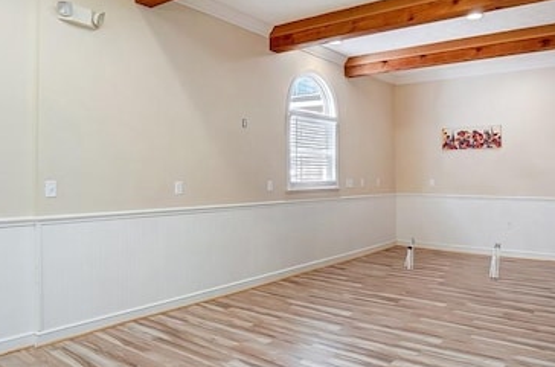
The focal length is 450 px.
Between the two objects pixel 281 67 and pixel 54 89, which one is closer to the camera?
pixel 54 89

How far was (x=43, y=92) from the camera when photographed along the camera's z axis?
353cm

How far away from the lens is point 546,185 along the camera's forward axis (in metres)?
6.24

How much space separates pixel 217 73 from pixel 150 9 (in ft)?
2.94

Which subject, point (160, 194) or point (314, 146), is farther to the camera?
point (314, 146)

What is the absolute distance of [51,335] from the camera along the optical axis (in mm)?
3562

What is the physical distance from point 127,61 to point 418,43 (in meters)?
3.69

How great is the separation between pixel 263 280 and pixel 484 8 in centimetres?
365

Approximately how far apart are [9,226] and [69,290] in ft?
2.17

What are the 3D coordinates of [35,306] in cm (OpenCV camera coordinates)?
(-177, 92, 351)

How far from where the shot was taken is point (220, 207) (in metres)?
4.81

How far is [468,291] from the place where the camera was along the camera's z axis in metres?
4.63

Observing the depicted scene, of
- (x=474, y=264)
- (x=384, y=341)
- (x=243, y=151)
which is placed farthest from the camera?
(x=474, y=264)

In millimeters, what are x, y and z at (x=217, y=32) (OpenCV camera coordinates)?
(-601, -1570, 4777)

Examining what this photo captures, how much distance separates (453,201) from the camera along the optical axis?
23.4 feet

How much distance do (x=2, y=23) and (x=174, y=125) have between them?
150 centimetres

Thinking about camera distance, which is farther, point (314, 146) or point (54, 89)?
point (314, 146)

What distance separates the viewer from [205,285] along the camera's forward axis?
15.3 ft

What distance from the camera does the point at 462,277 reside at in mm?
5243

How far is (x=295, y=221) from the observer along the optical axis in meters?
5.72

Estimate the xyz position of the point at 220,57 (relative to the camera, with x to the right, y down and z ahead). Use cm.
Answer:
(-57, -133, 481)

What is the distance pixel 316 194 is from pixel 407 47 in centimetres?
236

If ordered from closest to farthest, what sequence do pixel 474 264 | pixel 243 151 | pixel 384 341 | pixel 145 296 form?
1. pixel 384 341
2. pixel 145 296
3. pixel 243 151
4. pixel 474 264
